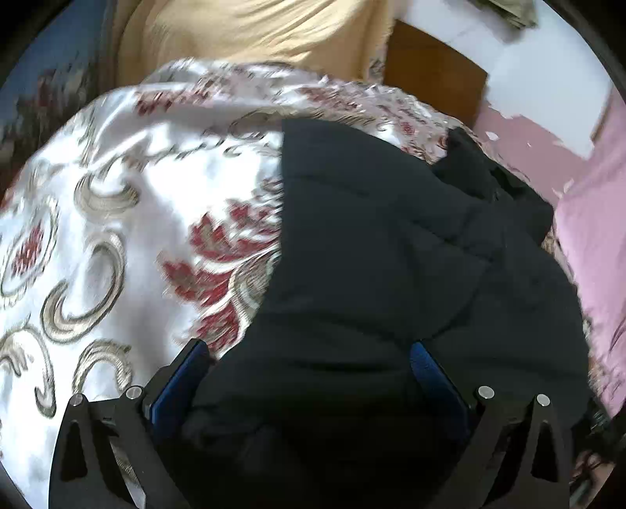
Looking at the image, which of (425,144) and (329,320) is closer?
(329,320)

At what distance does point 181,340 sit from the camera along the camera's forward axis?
0.098 m

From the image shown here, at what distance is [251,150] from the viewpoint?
0.197 metres

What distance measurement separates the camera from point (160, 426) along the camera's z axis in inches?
2.18

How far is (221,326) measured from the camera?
113 mm

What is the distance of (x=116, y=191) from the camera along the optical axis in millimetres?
117

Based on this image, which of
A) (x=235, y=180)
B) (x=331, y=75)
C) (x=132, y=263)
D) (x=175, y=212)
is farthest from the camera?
(x=331, y=75)

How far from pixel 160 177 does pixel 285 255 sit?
4.53 inches

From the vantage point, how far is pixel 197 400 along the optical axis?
0.082m

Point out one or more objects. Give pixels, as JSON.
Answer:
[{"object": "large black puffer jacket", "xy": [391, 243]}]

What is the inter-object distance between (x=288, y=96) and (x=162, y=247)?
361mm

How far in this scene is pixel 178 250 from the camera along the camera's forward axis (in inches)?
4.78

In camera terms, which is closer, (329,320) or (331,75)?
(329,320)

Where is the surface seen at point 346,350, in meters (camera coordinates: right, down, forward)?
(0.017, 0.036, 0.108)

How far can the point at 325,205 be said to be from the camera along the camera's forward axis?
0.144 metres

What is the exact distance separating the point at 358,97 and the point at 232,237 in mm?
738

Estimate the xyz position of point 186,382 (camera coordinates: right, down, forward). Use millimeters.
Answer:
(-49, 44, 80)

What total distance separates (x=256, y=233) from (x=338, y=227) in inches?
1.99
